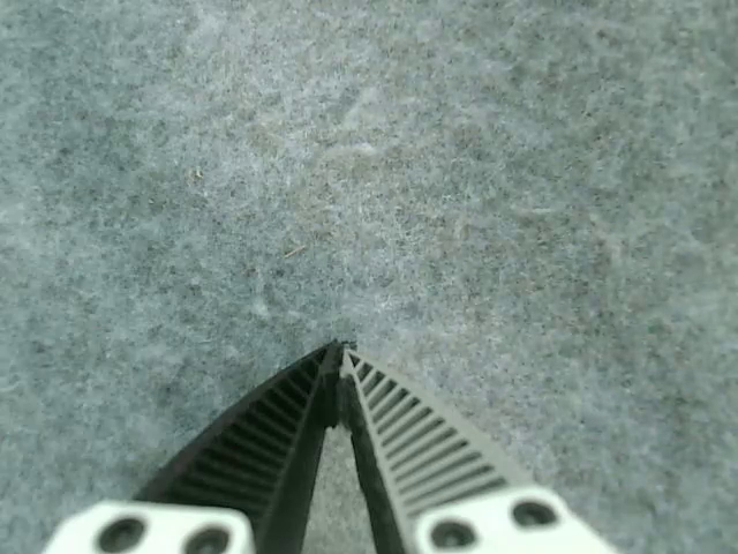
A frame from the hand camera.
(1) What depth does the camera see the surface at (487, 431) at? (in m)
Solution: 0.133
(2) Need depth of the surface at (231, 526) from the camera. (in m)
Solution: 0.067
(3) Give me the range from the camera to the surface at (89, 411). (in m)
Solution: 0.134
(4) Depth estimate for the surface at (373, 67), please. (in m)
Solution: 0.144
(5) depth from camera for the surface at (447, 45)
(in m)
Solution: 0.144
(6) Estimate depth: the surface at (642, 360). (in m)
Solution: 0.134
(7) The surface at (580, 404) — depth? (in m)
Solution: 0.133
